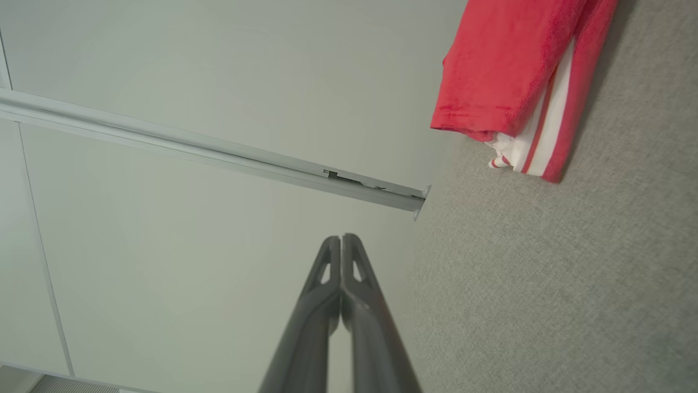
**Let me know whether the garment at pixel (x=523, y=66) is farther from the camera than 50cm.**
No.

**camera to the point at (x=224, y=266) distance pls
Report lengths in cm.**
Approx. 85.5cm.

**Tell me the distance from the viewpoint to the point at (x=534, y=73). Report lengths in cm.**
Approx. 19.1cm.

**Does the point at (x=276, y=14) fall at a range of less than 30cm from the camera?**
No.

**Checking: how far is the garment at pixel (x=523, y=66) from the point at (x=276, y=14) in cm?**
Approx. 56.8cm.

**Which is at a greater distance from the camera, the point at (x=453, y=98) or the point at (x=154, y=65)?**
The point at (x=154, y=65).

